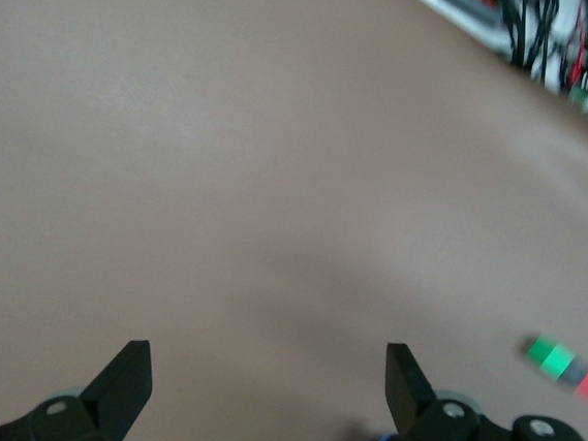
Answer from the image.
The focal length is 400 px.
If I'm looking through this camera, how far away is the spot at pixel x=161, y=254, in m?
Around 0.499 m.
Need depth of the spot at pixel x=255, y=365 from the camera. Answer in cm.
Maybe 52.2 cm.
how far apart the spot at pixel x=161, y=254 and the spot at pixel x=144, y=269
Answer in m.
Roughly 0.028 m in a straight line.
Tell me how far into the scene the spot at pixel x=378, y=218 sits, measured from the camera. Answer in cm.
Maybe 53.9 cm.
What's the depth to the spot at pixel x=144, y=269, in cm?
About 49.6 cm.
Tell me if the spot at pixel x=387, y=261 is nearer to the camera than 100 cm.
Yes.
